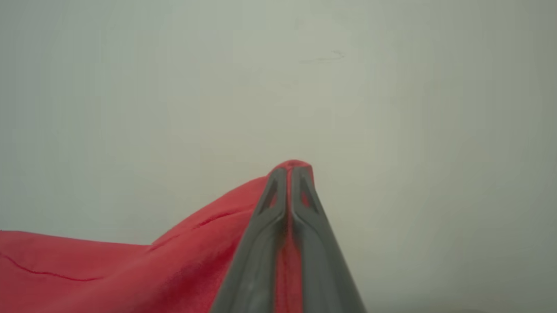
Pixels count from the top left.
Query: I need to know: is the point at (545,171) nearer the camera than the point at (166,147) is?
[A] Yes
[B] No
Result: A
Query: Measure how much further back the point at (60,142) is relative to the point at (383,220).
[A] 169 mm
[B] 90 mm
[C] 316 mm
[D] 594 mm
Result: A
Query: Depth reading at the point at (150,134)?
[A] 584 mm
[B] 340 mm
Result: A
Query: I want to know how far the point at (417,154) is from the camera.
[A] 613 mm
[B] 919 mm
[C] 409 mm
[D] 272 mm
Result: C
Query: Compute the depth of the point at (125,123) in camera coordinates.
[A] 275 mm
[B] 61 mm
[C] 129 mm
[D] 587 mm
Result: D
